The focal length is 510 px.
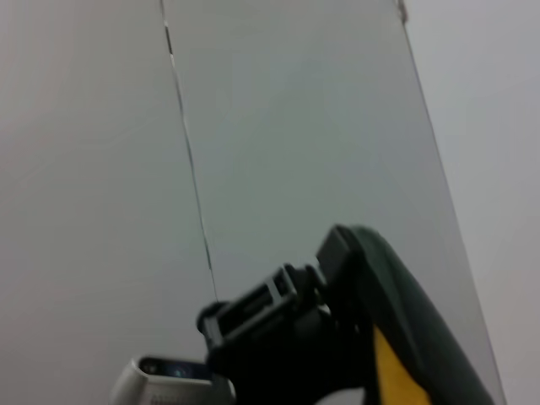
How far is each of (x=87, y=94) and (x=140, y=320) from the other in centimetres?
31.9

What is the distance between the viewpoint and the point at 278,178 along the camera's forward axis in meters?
0.739

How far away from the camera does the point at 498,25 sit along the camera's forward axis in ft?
2.261

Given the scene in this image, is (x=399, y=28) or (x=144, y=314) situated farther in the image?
(x=399, y=28)

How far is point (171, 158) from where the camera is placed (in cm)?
71.3

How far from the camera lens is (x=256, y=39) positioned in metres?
0.804

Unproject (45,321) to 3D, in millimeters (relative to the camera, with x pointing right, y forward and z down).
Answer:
(-282, 633, 144)

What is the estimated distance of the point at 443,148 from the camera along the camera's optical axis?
2.705 feet

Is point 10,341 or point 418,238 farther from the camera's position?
point 418,238

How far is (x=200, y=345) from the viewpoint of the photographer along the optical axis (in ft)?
2.145

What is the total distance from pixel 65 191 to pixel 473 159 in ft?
1.892

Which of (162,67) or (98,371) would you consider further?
(162,67)

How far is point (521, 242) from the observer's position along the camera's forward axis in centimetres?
68.7

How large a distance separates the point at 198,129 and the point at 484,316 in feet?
1.635

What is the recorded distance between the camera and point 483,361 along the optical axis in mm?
713

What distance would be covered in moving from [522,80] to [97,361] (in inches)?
25.15

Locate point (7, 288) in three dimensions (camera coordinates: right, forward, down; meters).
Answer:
(-0.330, 0.635, 0.105)

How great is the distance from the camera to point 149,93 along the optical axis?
2.413 ft

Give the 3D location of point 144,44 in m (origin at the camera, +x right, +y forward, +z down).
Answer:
(-0.192, 0.756, -0.234)

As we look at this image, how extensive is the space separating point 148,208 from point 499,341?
527mm

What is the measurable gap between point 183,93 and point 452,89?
0.409 metres
